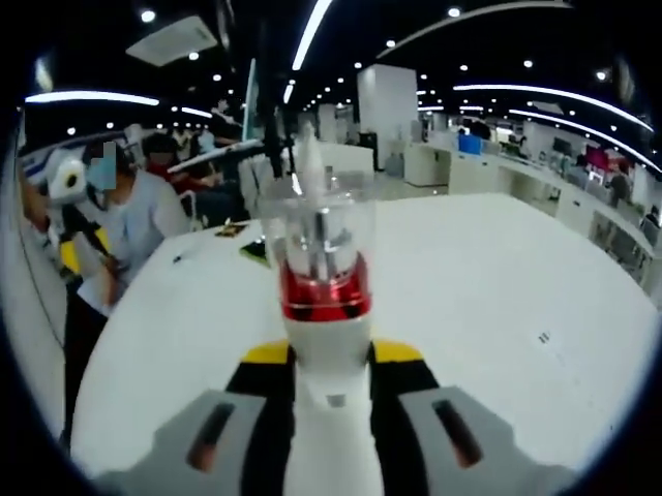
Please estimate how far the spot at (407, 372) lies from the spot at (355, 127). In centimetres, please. Just about 552.3 cm.
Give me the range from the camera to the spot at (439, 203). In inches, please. 21.2 in, roughly.
